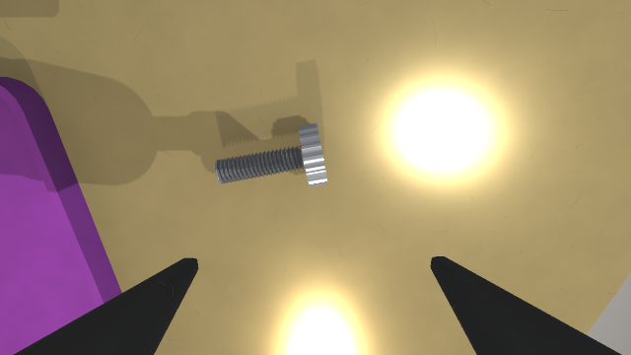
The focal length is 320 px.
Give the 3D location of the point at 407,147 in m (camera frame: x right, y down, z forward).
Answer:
(0.079, -0.026, 0.274)

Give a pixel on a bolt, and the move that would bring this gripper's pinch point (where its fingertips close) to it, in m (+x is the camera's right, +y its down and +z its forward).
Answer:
(278, 161), offset (-0.027, -0.046, 0.113)

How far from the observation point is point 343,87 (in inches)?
10.17

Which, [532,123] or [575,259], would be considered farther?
[575,259]

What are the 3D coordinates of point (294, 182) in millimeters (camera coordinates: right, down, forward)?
(-19, 5, 279)

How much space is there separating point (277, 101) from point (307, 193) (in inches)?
3.29

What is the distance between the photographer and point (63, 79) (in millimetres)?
251

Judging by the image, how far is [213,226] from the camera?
288 mm

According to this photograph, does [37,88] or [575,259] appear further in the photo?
[575,259]

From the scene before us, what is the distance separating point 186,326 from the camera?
1.040 feet

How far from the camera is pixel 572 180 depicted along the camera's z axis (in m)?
0.286

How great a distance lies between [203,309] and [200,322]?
17 millimetres

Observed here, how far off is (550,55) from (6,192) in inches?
18.37

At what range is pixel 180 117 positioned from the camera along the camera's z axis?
0.261 metres

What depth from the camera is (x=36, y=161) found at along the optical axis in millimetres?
243

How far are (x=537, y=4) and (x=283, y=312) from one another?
343mm

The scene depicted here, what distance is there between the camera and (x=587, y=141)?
0.908 feet

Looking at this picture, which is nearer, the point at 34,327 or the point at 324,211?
the point at 324,211
